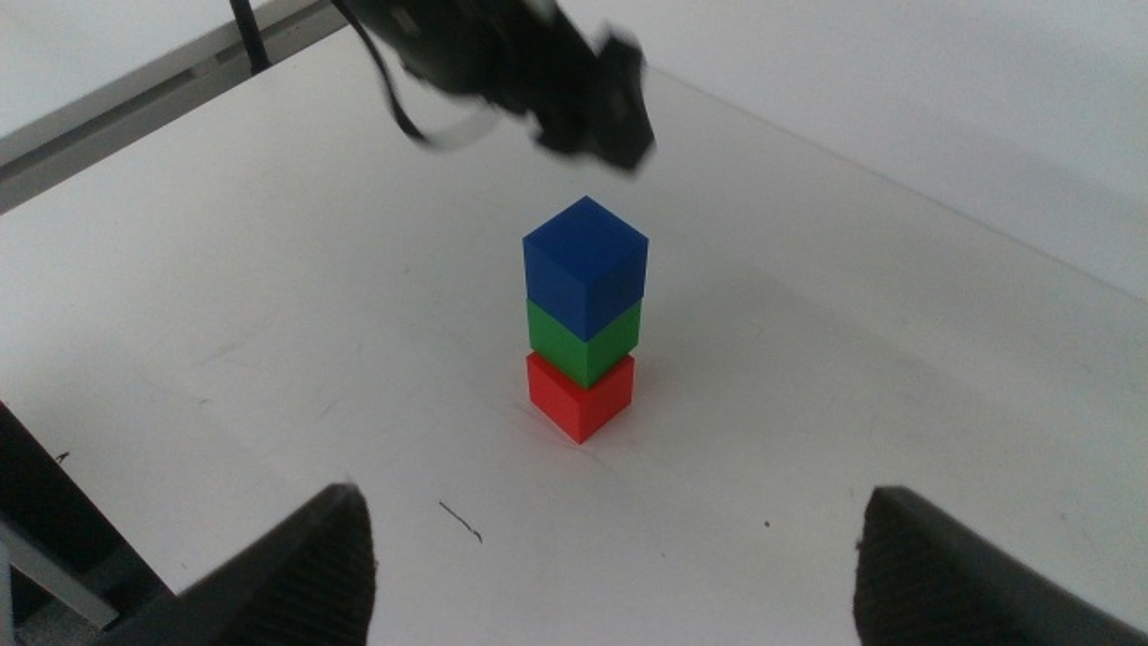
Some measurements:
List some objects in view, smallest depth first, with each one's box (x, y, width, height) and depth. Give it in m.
blue cube: [524, 197, 124, 144], 0.430 m
green cube: [527, 300, 113, 88], 0.478 m
red cube: [527, 352, 108, 93], 0.508 m

